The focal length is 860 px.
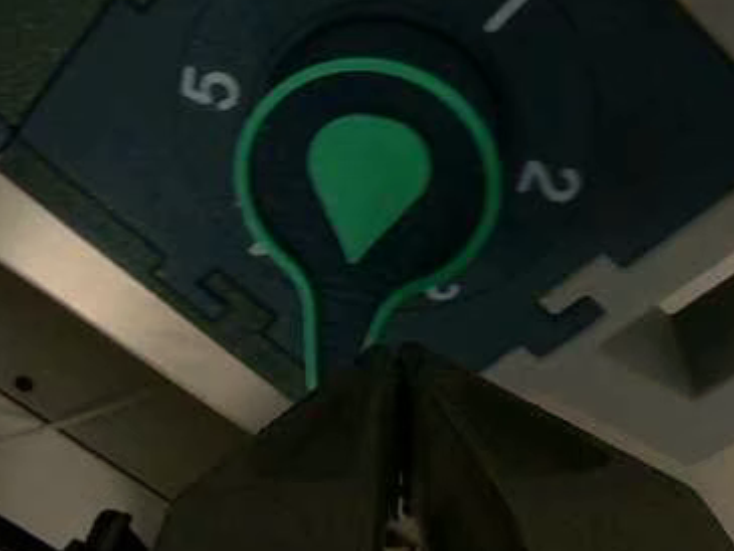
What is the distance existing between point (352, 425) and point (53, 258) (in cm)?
21.1

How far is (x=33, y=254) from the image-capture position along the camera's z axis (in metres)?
0.29

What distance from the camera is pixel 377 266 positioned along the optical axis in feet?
0.46

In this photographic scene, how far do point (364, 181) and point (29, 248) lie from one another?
192 mm

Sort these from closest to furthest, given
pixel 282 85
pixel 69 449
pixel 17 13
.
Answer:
1. pixel 282 85
2. pixel 17 13
3. pixel 69 449

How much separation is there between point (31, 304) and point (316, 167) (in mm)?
373

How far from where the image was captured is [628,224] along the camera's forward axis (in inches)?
6.03

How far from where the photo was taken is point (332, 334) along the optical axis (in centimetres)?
15.3

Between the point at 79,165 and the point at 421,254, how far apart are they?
0.234ft

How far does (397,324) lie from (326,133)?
5.5 cm

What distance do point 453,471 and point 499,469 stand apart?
0.039 ft

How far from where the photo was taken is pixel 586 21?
5.31 inches

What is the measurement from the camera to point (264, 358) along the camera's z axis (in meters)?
0.18

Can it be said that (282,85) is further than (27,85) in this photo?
No

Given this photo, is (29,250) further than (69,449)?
No

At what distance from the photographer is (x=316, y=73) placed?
12.4 centimetres

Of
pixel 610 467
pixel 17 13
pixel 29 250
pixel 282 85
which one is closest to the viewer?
pixel 610 467

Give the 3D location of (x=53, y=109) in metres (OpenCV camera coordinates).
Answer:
(-0.059, -0.031, 0.158)

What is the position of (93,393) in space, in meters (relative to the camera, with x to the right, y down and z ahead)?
(-0.148, 0.063, 0.464)

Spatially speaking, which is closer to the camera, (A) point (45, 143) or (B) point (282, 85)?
(B) point (282, 85)

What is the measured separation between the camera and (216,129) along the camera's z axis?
0.15 meters

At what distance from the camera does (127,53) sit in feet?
0.49

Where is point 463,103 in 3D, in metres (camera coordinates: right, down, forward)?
(0.014, -0.025, 0.124)
